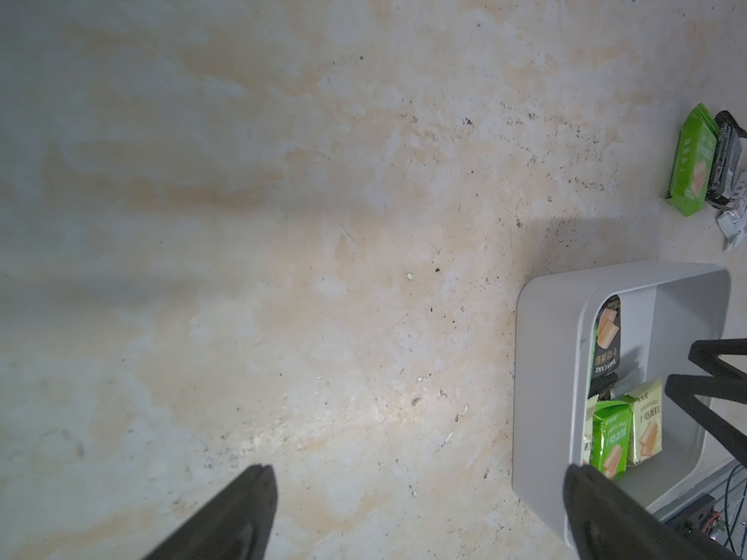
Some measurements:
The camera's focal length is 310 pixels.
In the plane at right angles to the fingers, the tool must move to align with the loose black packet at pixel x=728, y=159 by 0.32 meters to the right and 0.05 meters up.
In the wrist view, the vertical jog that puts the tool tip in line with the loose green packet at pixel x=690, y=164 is 0.05 meters up.
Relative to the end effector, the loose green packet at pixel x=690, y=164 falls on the right.
